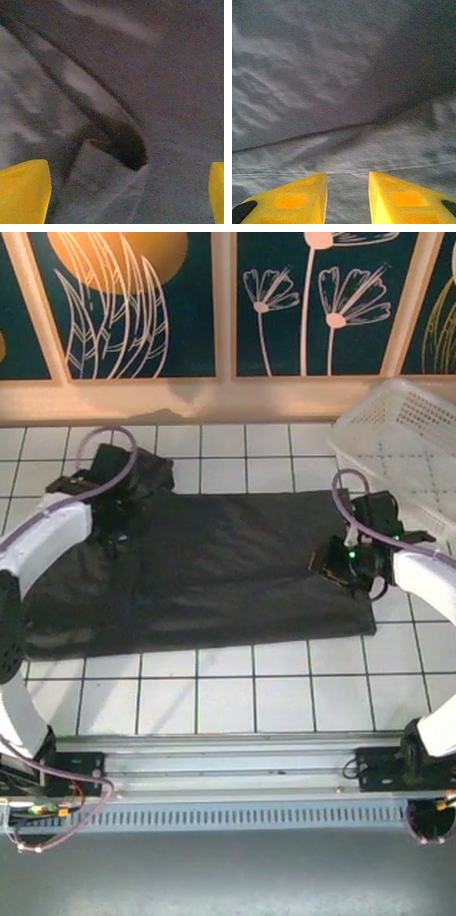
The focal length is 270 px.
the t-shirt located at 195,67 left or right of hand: right
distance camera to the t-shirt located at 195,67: 7.3 in
